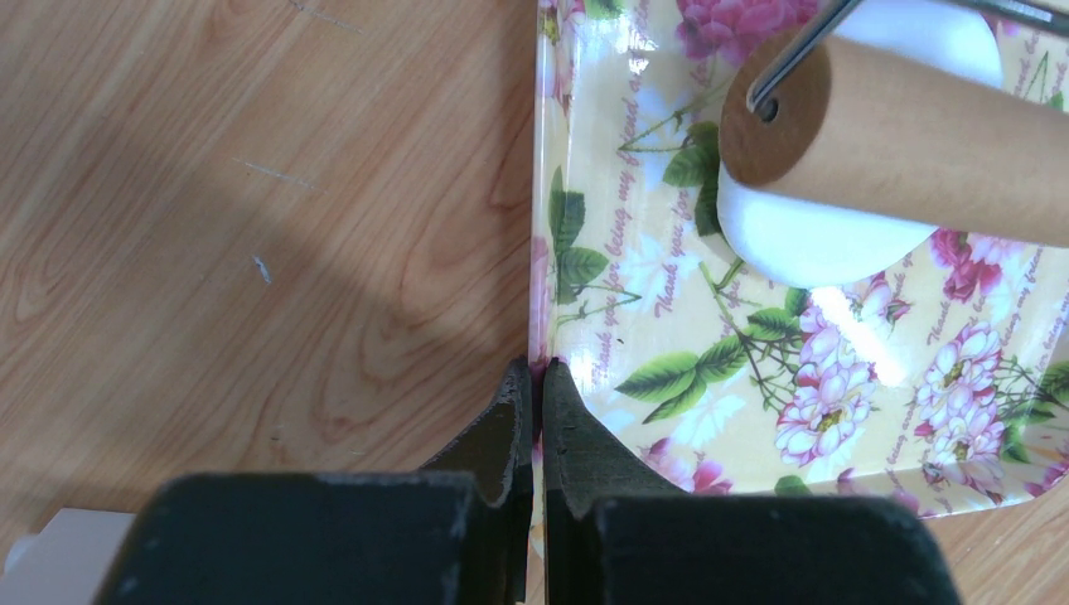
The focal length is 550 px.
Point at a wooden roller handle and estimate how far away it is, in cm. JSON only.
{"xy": [893, 139], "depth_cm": 9.8}
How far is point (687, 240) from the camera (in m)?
0.148
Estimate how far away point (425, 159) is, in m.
0.129
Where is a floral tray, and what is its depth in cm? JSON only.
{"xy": [881, 385], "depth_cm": 18.3}
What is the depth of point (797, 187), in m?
0.105
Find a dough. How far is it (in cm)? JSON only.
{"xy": [814, 245], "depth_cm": 14.1}
